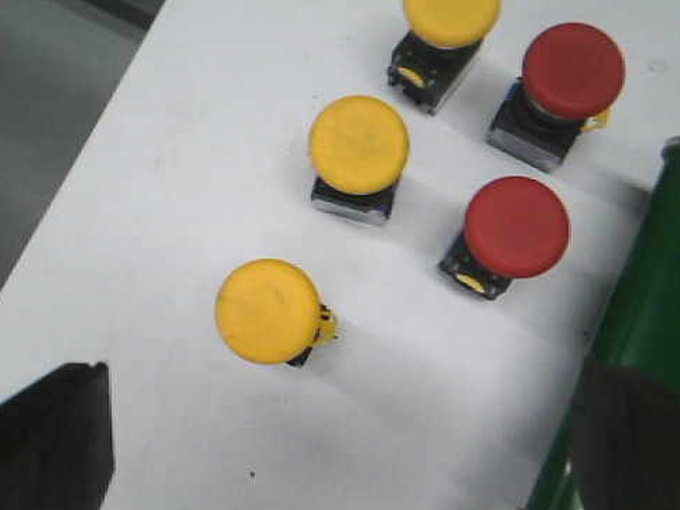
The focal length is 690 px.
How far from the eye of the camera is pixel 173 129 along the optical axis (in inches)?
13.24

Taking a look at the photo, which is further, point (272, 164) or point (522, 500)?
point (272, 164)

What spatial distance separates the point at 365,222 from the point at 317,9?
0.369 ft

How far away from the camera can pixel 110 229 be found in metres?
0.329

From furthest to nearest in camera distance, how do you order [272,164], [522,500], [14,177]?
[14,177], [272,164], [522,500]

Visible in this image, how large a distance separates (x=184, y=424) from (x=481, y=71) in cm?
21.9

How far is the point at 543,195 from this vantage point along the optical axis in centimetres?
25.4

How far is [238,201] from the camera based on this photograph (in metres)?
0.331

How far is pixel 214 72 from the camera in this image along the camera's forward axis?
0.341m

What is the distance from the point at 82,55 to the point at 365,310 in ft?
3.253

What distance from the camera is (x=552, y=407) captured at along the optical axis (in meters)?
0.314

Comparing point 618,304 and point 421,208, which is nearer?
point 618,304

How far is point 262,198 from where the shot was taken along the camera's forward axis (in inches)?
13.05

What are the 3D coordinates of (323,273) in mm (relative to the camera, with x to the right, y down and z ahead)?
(-8, 9, 326)

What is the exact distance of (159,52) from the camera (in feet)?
1.123

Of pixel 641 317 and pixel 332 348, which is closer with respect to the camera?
pixel 641 317

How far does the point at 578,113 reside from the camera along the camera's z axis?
0.261 metres

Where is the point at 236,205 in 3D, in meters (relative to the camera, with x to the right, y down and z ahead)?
(-0.049, -0.024, 0.331)

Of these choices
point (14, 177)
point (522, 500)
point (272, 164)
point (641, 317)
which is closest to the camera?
point (641, 317)

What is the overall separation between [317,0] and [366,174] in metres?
0.135

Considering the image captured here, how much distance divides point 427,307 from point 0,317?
0.645 ft

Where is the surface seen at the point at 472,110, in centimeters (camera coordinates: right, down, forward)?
(6.5, -7.0, 33.8)

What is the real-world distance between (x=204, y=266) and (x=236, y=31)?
118 millimetres
